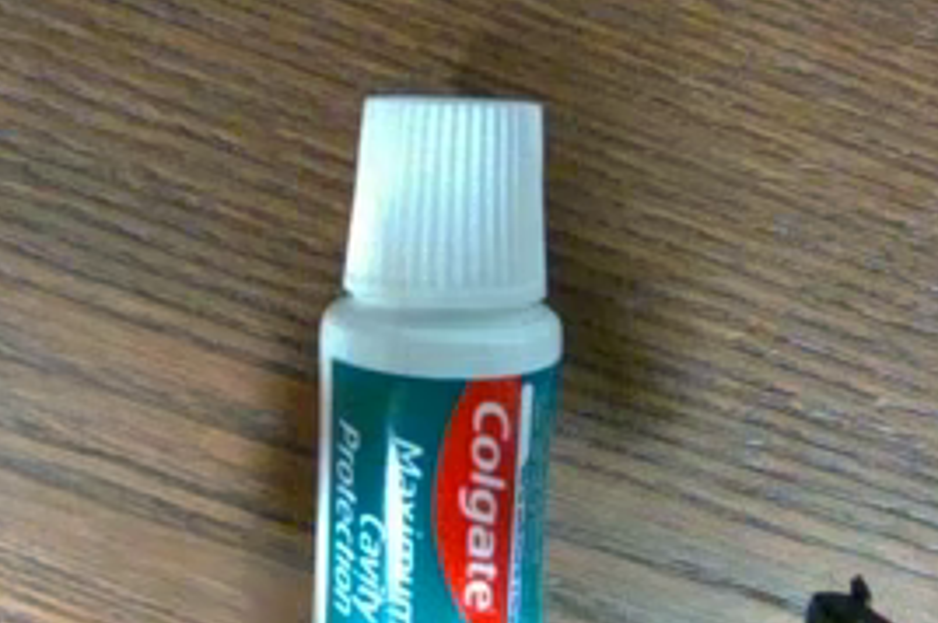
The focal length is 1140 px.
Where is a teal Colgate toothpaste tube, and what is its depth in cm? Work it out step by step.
Position in the image: (435, 348)
Opposite edges: (318, 489), (545, 497)
Size in the image = √((545 − 318)² + (497 − 489)²) = 227 px
True size ≈ 2.0 cm
Distance from the camera = focal length × true size ÷ size in the image = 1140 × 2.0 ÷ 227 = 10.0 cm
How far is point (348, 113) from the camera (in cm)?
11.8
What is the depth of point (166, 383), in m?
0.12
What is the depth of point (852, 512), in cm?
12.0
